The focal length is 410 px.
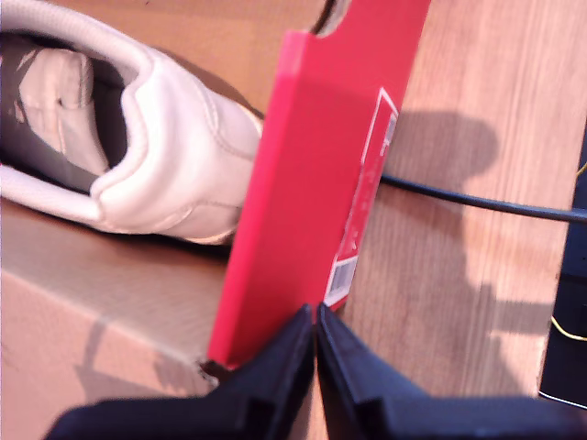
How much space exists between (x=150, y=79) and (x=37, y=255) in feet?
0.214

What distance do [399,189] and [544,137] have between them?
0.065 meters

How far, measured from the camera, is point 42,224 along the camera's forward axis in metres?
0.157

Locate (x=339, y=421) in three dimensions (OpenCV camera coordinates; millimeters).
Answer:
(8, 42, 91)

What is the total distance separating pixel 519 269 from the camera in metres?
0.182

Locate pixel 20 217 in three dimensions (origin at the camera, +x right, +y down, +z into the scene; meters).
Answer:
(-0.107, -0.004, 0.157)

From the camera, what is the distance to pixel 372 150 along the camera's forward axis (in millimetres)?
152

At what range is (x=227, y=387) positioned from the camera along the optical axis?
83 mm

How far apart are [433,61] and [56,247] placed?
0.586 feet

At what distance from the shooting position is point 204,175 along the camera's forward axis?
143 mm

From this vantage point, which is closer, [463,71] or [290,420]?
[290,420]

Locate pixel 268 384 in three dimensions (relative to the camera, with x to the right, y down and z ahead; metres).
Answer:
(-0.007, 0.031, 0.084)

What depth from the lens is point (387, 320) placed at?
20.1 cm

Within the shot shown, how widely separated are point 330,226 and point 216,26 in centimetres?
17.1

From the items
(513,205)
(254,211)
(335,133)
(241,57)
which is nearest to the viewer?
(254,211)

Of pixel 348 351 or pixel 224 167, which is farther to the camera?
pixel 224 167

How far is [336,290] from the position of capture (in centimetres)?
16.2

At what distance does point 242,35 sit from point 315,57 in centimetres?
16.7

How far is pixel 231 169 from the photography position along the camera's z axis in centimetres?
15.3

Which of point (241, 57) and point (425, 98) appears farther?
point (241, 57)

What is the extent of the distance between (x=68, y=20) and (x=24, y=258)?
0.246ft

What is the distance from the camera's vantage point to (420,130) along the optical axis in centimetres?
20.0

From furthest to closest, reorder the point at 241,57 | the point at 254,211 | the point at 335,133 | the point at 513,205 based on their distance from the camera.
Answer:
the point at 241,57 → the point at 513,205 → the point at 335,133 → the point at 254,211
